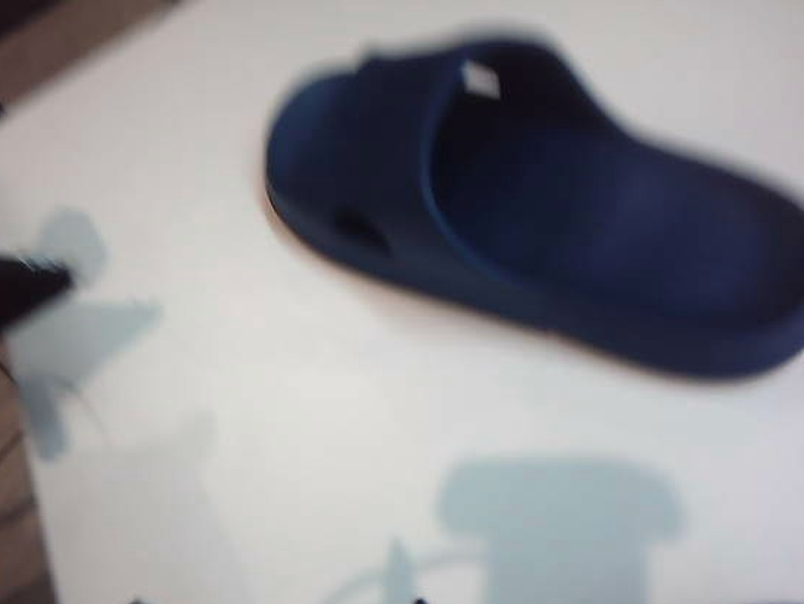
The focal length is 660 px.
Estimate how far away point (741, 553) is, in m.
0.23
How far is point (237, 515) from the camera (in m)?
0.29
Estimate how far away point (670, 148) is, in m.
0.28
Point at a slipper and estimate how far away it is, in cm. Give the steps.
Location: (463, 175)
Edges: (511, 319), (585, 89)
Size in the image = √((585 - 511)² + (319 - 89)²) = 242 px
True size ≈ 10.8 cm
Depth = focal length · true size / size in the image = 660 · 10.8 / 242 = 29.5 cm
